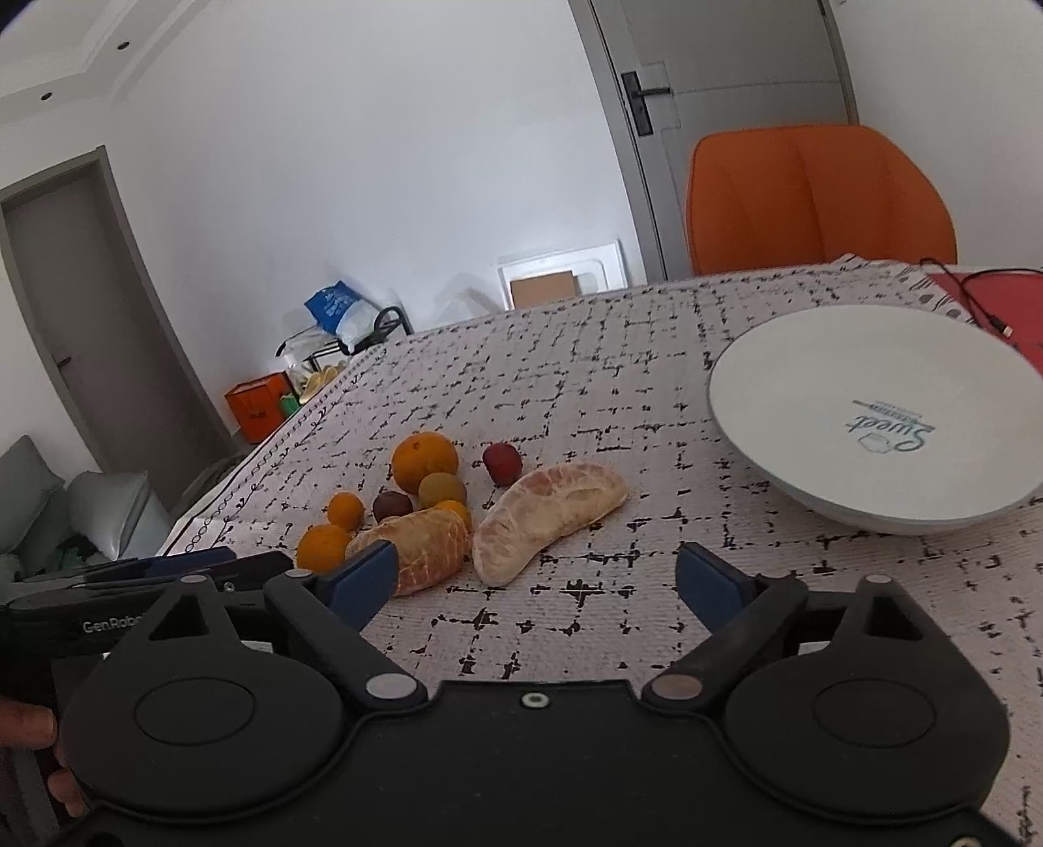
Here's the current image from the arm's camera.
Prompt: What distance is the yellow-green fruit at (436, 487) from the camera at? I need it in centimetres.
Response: 27.5 cm

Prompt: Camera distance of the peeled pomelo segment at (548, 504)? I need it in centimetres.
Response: 24.5 cm

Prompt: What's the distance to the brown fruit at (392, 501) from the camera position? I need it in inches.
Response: 11.0 in

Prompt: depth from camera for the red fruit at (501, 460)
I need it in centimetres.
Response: 28.6 cm

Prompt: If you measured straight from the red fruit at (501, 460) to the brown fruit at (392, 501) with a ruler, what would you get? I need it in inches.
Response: 2.7 in

